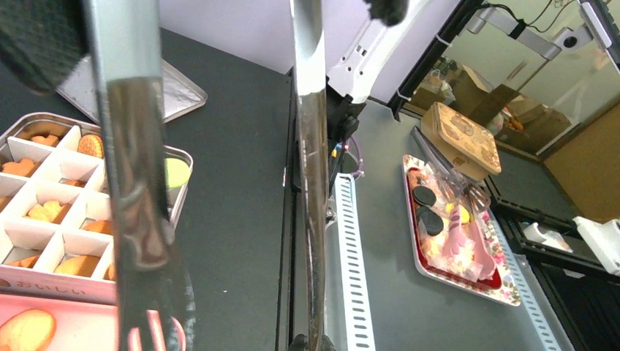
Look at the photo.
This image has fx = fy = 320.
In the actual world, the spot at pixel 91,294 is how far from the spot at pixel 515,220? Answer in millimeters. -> Approximately 825 mm.
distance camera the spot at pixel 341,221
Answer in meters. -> Approximately 0.509 m.
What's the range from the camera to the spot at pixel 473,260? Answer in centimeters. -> Approximately 52.9 cm.
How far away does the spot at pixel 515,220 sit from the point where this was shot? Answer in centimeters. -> Approximately 74.9 cm.
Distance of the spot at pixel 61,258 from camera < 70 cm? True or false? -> True.
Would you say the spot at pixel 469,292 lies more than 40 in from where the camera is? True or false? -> False.
